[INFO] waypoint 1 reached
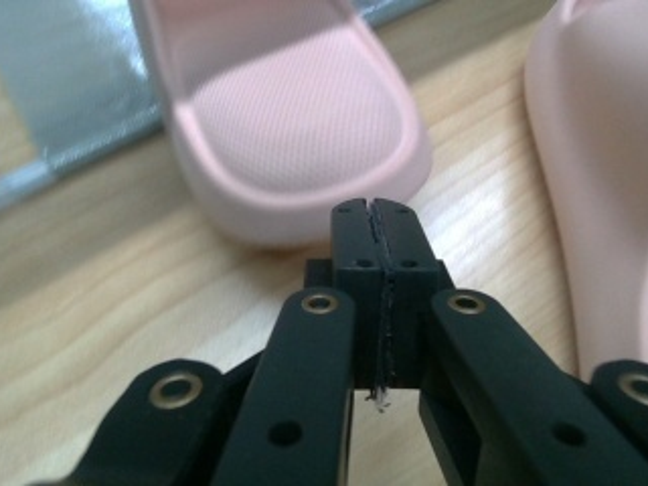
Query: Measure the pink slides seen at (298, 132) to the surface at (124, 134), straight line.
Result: 9.7 centimeters
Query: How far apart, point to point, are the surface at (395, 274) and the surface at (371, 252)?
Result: 0.8 centimeters
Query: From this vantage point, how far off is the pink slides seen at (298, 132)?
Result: 14.7 centimeters
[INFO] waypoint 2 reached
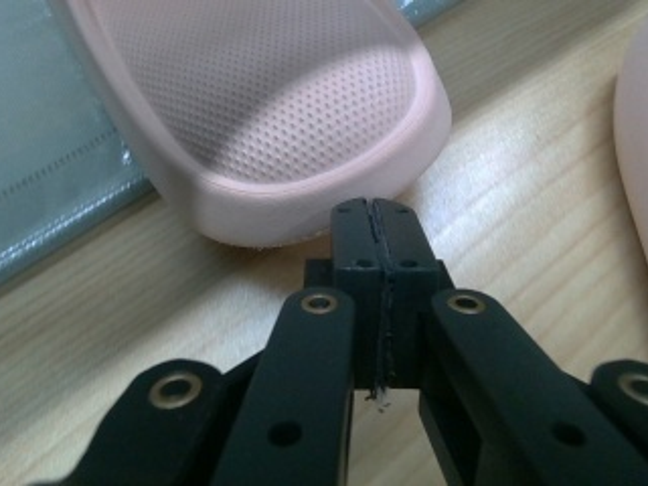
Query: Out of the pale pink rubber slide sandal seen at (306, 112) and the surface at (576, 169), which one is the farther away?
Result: the surface at (576, 169)
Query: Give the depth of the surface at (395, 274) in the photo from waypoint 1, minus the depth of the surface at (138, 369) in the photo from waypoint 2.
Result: -4.9 centimeters
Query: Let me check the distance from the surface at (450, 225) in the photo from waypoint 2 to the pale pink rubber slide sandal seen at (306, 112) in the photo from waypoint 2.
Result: 6.2 centimeters
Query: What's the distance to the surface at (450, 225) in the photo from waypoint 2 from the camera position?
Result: 14.0 centimeters
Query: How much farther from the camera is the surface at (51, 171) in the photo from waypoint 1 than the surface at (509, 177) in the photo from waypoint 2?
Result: 4.4 centimeters
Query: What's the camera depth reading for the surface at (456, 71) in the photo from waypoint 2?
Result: 16.3 centimeters
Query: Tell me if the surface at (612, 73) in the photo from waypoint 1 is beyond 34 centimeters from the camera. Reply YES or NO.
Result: NO
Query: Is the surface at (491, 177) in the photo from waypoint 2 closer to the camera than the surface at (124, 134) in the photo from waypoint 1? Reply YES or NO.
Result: YES
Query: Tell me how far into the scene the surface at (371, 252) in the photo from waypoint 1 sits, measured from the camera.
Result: 8.5 centimeters
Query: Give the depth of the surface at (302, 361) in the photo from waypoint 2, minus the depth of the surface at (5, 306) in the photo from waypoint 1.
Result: -10.7 centimeters
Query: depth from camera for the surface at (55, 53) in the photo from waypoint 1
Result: 23.1 centimeters
